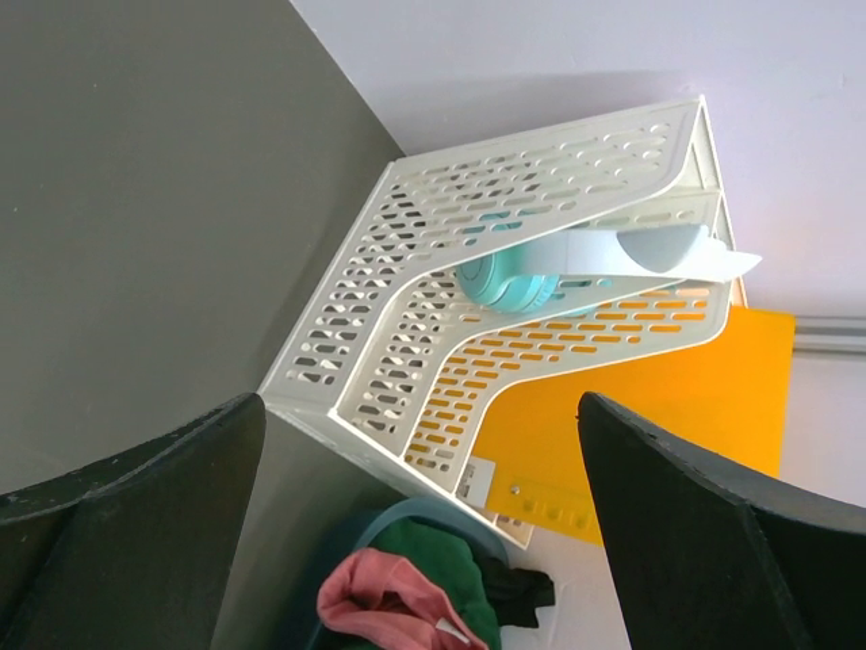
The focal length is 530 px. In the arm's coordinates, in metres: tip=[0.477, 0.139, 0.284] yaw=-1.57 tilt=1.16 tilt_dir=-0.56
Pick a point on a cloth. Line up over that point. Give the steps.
Cloth: at (516, 592)
Going straight down, the gripper lands at: (79, 366)
Error right in the picture ≈ 0.340 m
Error up in the picture ≈ -0.225 m
Picture right, in the arm's axes = (cos(yaw), sin(yaw)) = (cos(-1.57), sin(-1.57)) = (0.001, -1.000)
Picture up, in the arm's axes = (-sin(yaw), cos(yaw)) = (1.000, 0.001)
Move = error right × picture right + error up × picture up = 0.340 × (0.001, -1.000) + (-0.225) × (1.000, 0.001) = (-0.225, -0.340) m
New position = tip + move = (0.477, 0.139) + (-0.225, -0.340) = (0.252, -0.201) m
Length of the move = √((-0.225)² + (-0.340)²) = 0.408 m
Already lined up (within 0.02 m)? 0.408 ≥ 0.02, so no
